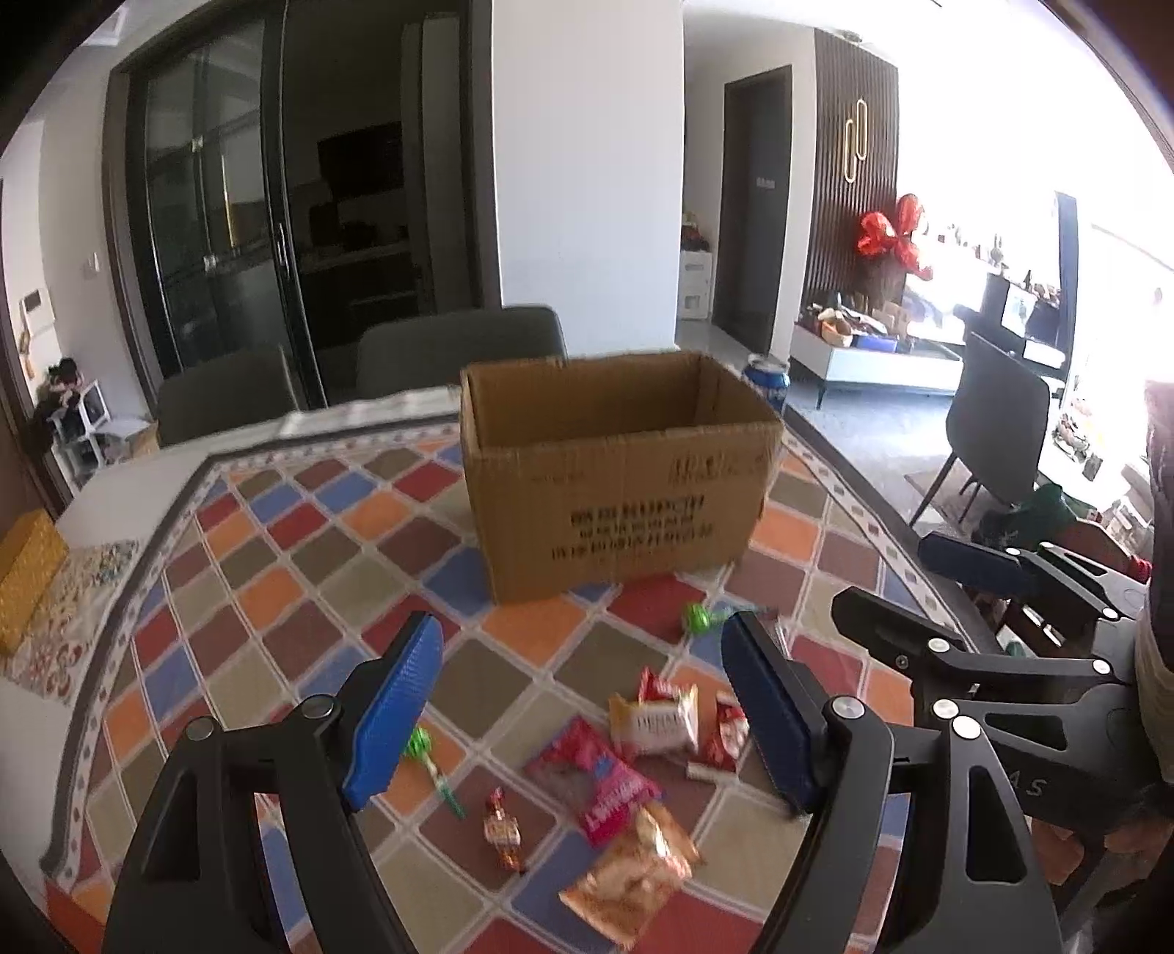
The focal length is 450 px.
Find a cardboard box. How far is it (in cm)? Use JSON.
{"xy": [629, 465], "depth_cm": 29.8}
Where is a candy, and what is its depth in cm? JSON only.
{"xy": [580, 770], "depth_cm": 24.4}
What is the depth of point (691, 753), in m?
0.25
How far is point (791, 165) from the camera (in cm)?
190.3
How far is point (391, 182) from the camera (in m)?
2.49
